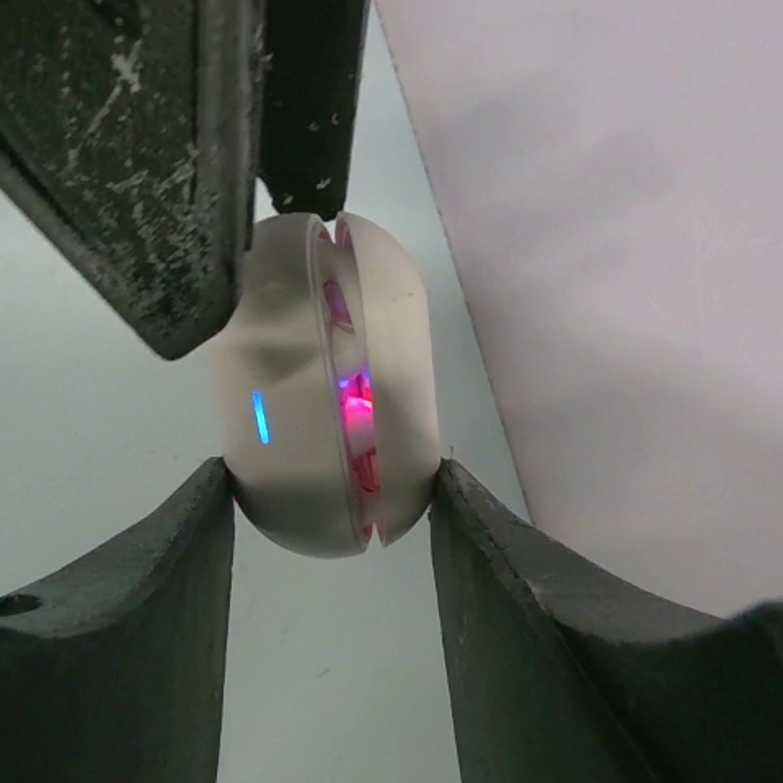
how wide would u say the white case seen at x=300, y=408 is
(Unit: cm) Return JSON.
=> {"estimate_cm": 4.0}
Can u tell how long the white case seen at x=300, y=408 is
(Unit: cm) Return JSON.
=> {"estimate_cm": 6.4}
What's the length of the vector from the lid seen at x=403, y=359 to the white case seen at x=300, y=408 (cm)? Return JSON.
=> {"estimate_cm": 2.0}
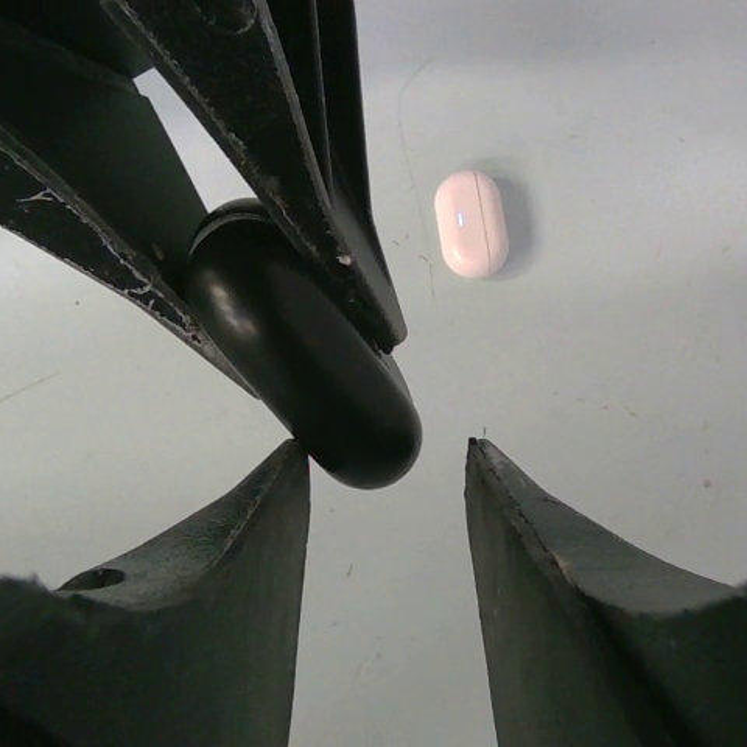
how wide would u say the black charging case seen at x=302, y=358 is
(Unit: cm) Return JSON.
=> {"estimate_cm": 2.2}
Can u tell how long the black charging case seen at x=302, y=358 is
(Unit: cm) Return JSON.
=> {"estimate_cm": 6.2}
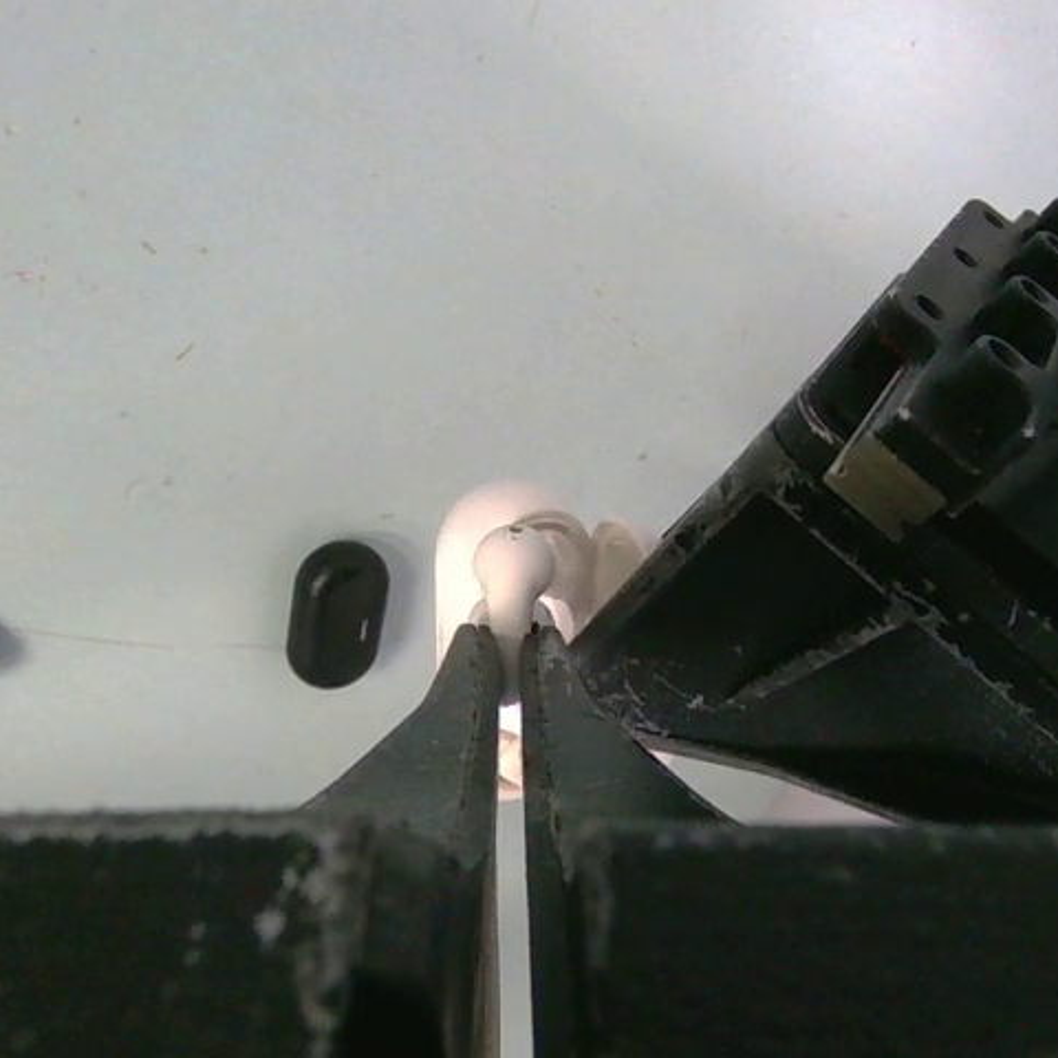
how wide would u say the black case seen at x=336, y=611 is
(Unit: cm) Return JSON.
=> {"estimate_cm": 3.7}
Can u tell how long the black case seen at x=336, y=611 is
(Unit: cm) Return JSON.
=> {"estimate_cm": 6.4}
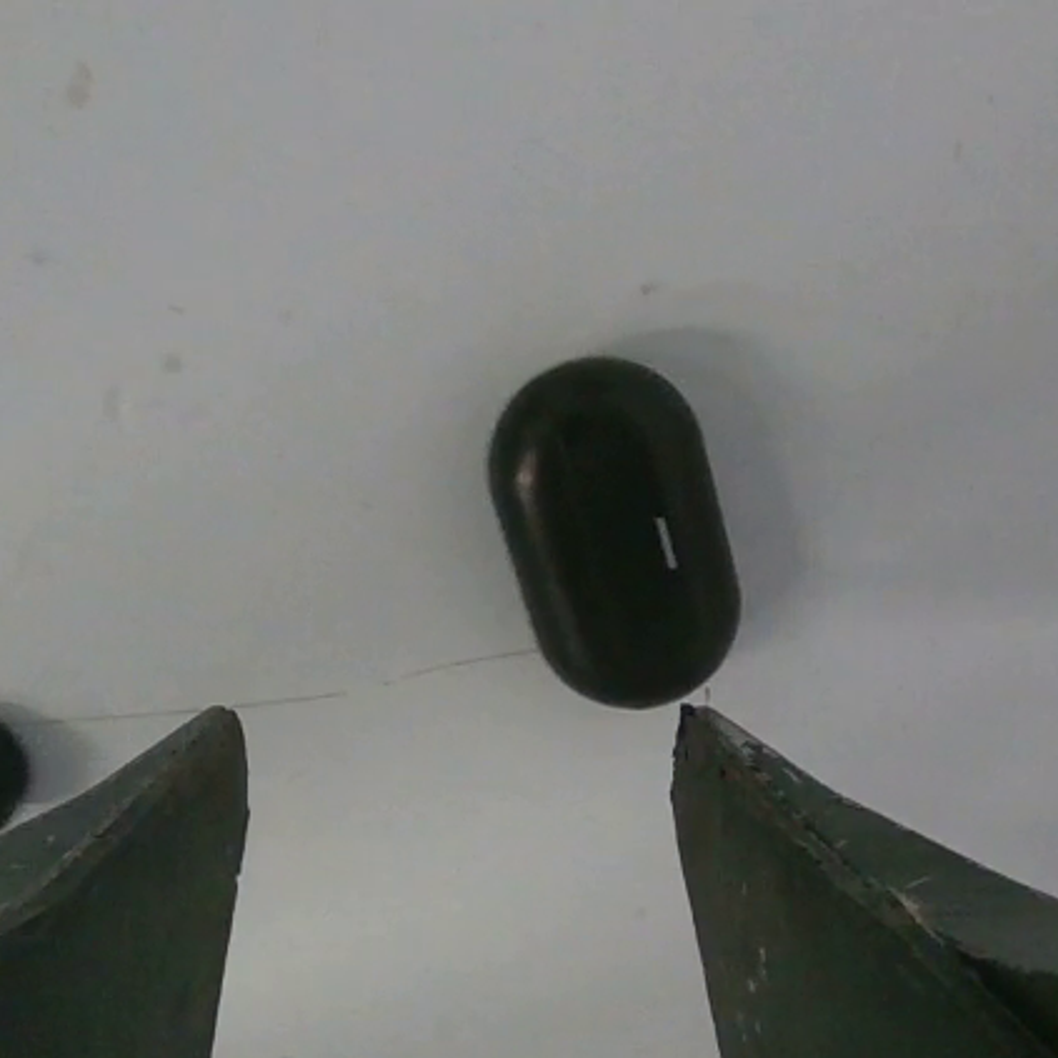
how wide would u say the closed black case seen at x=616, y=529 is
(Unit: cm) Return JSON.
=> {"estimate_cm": 3.9}
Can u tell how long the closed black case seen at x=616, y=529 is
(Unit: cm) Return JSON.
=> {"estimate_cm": 6.5}
